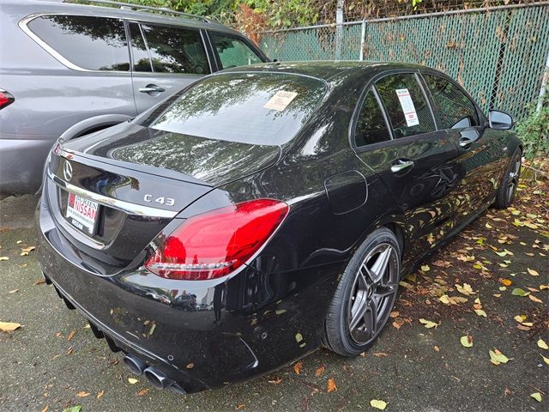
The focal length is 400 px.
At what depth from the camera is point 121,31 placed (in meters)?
4.14

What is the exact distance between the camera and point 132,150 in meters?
1.95

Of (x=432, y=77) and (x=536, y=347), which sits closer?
(x=536, y=347)

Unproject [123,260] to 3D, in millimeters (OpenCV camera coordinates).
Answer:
(-619, 223, 1648)

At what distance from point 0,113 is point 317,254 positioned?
2.89 m

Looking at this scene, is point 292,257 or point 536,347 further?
point 536,347

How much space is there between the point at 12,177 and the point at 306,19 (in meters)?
6.87

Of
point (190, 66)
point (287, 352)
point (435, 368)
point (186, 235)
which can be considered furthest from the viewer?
point (190, 66)

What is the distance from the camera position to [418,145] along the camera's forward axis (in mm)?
2605

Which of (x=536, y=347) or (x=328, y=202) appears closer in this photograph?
(x=328, y=202)

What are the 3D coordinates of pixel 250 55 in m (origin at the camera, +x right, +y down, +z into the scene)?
(-0.33, -2.03, 5.45)

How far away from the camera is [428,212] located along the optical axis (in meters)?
2.72

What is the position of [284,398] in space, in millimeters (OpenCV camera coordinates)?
(50, 972, 2035)

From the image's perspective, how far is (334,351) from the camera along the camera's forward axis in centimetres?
218

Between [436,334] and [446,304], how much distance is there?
377mm

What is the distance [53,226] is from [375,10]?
23.2ft

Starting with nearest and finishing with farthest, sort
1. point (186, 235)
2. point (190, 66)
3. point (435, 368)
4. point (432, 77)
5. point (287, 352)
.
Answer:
point (186, 235) < point (287, 352) < point (435, 368) < point (432, 77) < point (190, 66)

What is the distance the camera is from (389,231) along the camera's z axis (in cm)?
233

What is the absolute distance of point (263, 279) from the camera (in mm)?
1590

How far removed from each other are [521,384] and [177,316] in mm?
1861

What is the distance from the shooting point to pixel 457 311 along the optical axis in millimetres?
2740

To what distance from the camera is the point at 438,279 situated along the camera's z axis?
3133 millimetres

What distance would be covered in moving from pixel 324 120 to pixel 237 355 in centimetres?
121
